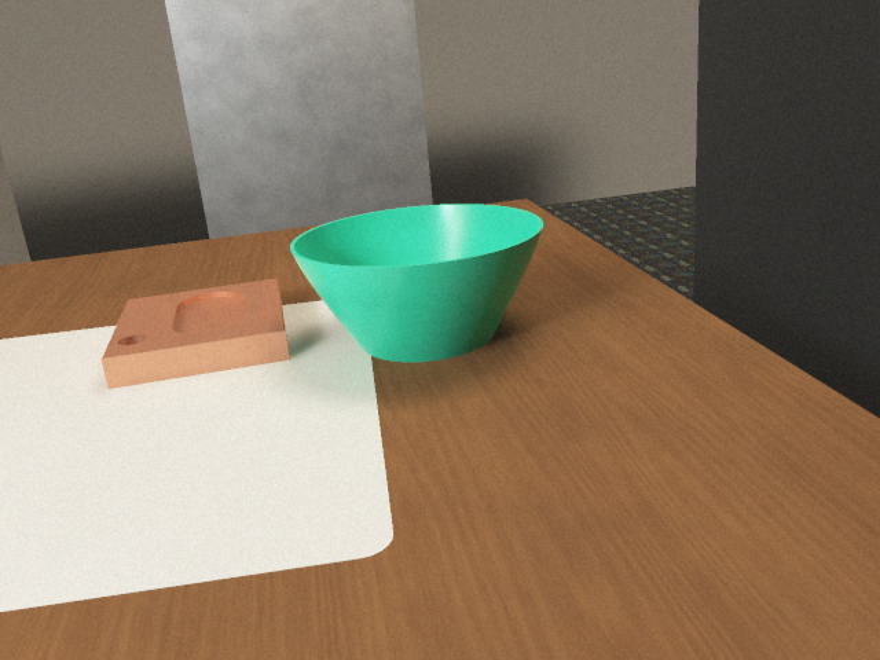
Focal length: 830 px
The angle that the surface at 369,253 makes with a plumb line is 26°.
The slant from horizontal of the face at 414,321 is 62°.
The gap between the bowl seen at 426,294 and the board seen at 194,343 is 2.9 cm.
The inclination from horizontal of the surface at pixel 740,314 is 90°.
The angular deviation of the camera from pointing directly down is 70°.
